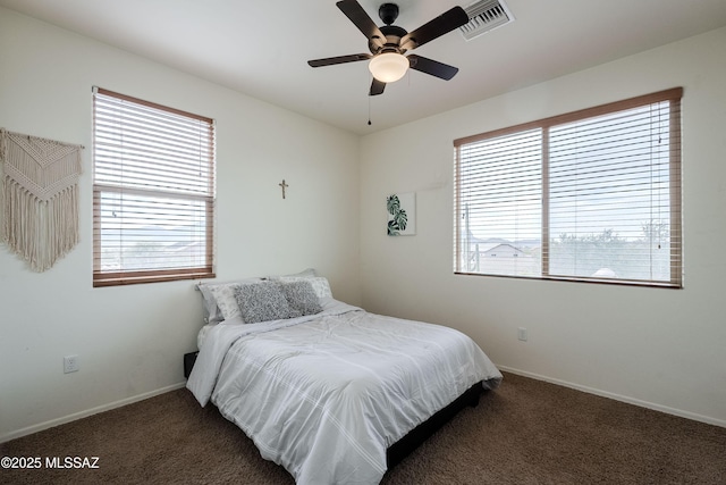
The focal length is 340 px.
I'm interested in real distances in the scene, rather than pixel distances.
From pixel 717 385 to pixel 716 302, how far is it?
565mm

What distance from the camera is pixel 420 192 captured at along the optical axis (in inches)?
153

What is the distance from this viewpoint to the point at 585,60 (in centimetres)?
267

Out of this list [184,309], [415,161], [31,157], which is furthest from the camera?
[415,161]

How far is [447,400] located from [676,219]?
85.0 inches

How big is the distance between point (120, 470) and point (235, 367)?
2.45 feet

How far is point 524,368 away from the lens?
10.3 ft

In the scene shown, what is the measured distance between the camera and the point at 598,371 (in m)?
2.75

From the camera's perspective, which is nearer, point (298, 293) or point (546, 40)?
point (546, 40)

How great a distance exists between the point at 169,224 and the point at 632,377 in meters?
3.95

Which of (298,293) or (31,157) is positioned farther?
(298,293)

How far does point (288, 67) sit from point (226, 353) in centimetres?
229

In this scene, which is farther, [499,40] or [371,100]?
[371,100]

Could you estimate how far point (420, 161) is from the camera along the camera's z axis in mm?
3889

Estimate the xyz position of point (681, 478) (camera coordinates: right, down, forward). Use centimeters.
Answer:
(169, 126, 179)

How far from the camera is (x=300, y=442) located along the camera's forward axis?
5.50 feet

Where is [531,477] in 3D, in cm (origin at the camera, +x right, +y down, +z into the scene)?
(90, 126, 179)

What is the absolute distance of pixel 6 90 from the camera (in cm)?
213

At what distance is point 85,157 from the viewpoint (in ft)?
7.95

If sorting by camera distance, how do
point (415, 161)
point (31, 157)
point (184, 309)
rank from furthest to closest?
point (415, 161) → point (184, 309) → point (31, 157)

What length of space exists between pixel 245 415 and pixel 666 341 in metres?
3.01

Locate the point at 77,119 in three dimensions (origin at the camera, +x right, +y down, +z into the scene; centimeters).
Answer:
(-204, -87, 239)

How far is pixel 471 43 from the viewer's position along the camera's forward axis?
2426 millimetres
